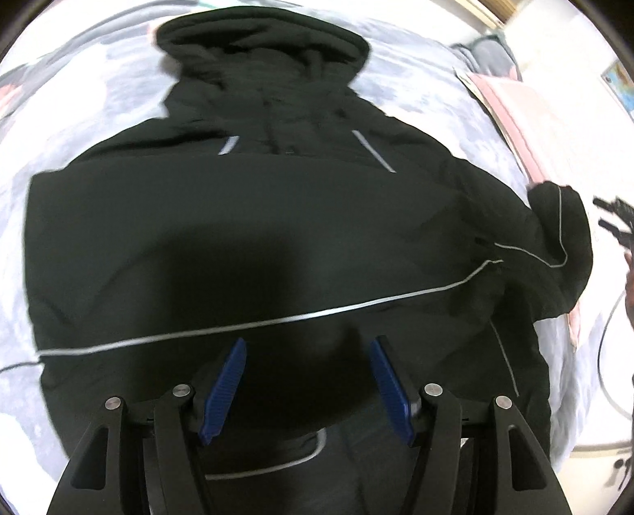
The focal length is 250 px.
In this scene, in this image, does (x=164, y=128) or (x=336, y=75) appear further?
(x=336, y=75)

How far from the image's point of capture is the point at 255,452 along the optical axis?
116 millimetres

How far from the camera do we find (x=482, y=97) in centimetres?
43.1

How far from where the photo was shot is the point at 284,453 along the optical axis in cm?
12.1

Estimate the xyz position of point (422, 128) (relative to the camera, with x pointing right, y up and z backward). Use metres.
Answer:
(0.155, 0.190, -0.310)

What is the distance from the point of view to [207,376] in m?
0.078

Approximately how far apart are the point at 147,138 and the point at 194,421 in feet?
0.702

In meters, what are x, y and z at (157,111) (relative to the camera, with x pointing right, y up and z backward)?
(-0.168, 0.161, -0.195)

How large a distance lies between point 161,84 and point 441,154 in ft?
1.184

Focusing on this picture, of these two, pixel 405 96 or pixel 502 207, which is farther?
pixel 405 96

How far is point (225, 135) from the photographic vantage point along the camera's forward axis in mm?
186

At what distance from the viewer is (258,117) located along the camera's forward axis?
7.67 inches

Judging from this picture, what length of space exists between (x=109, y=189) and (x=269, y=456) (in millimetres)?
220

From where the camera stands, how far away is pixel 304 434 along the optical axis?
127 mm

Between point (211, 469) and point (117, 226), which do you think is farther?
point (117, 226)

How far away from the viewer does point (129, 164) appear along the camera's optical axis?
0.148 m

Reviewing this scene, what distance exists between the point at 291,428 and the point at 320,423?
0.75 inches
